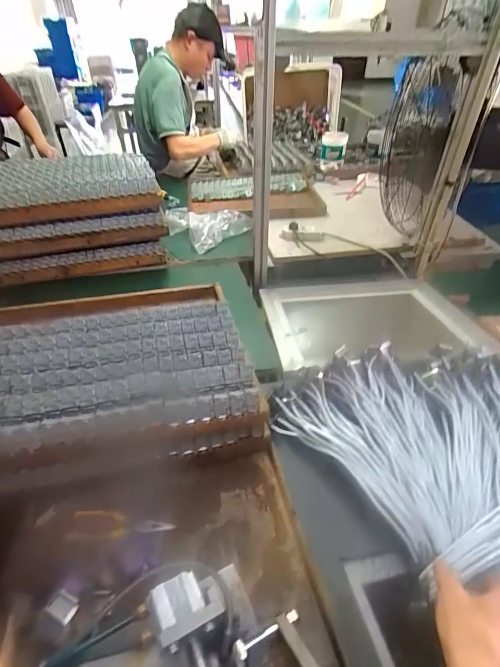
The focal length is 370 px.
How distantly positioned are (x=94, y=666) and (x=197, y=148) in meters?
1.798

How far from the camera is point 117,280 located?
3.697 feet

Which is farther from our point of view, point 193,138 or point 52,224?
point 193,138

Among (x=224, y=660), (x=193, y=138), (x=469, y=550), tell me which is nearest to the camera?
(x=224, y=660)

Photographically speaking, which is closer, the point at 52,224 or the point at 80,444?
the point at 80,444

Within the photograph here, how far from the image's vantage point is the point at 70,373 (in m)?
0.564

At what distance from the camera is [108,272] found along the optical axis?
1.108 m

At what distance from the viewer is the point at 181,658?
349mm

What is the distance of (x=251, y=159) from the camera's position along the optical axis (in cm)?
180.9

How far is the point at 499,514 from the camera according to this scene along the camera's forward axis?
450 mm

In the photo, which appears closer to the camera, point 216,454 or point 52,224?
point 216,454

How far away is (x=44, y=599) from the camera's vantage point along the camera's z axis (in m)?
0.430

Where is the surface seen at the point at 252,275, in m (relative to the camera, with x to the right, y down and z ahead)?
(0.007, -0.175, 1.177)

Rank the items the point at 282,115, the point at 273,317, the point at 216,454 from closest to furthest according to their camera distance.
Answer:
the point at 216,454 → the point at 273,317 → the point at 282,115

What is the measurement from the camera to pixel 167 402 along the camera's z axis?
53.3 cm

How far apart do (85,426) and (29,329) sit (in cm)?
25.7

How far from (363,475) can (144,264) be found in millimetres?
865

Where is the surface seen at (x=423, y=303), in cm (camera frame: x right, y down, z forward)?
(50.9, -8.2, 110.5)

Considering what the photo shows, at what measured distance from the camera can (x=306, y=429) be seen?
62.7 cm

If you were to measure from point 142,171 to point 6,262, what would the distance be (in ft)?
1.445

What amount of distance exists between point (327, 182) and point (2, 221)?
1299 millimetres

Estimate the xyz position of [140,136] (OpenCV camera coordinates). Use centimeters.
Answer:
(-48.9, -86.5, 173.8)

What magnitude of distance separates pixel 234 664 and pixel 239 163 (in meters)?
1.824
